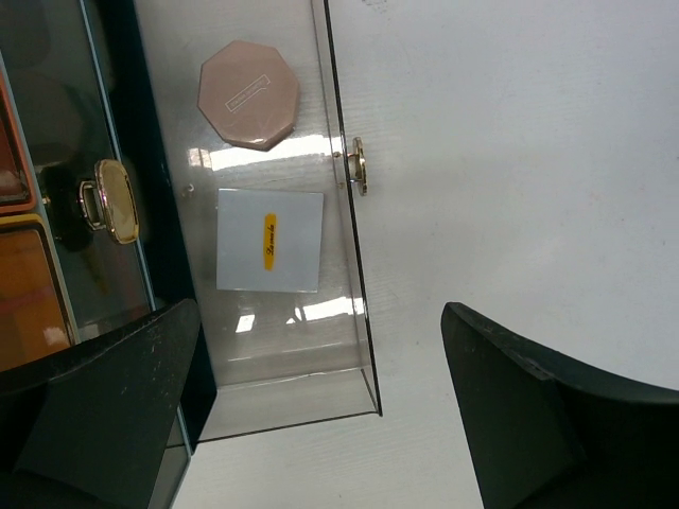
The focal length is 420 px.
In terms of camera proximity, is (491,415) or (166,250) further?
(166,250)

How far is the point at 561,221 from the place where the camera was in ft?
1.086

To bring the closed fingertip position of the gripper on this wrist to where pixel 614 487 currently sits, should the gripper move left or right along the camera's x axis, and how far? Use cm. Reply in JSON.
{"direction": "right", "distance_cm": 4.8}

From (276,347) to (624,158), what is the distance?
31.5 cm

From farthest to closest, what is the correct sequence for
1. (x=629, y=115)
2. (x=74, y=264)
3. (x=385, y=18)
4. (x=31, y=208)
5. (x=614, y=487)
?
(x=629, y=115), (x=385, y=18), (x=74, y=264), (x=31, y=208), (x=614, y=487)

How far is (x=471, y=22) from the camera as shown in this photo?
299 mm

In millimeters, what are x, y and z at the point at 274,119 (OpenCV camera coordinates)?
(-40, -94, 274)

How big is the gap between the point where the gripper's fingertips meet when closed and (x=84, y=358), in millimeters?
78

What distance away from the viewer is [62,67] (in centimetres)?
18.8

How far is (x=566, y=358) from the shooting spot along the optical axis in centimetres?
9.3

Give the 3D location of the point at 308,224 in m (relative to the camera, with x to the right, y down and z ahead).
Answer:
(-0.020, -0.028, 0.316)

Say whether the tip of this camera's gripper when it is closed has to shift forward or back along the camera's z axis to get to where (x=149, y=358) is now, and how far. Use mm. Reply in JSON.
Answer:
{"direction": "back", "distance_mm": 38}

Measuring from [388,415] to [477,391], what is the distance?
0.260 metres

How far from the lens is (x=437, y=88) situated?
30.7 centimetres

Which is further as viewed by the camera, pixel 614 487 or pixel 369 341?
pixel 369 341

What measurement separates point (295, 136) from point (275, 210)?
57 mm

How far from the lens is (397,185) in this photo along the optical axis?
31.8cm

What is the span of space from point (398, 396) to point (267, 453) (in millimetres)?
123

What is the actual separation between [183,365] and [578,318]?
332mm

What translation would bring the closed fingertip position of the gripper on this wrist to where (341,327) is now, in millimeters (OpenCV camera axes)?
(10, 37, 188)

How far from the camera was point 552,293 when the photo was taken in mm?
342

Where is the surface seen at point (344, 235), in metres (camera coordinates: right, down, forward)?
(0.007, -0.019, 0.323)

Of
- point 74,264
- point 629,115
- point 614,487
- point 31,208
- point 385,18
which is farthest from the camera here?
point 629,115

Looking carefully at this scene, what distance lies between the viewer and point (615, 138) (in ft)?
1.053

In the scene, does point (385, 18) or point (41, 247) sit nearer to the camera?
point (41, 247)

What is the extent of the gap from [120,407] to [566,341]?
357 millimetres

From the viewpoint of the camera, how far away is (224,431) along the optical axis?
0.347m
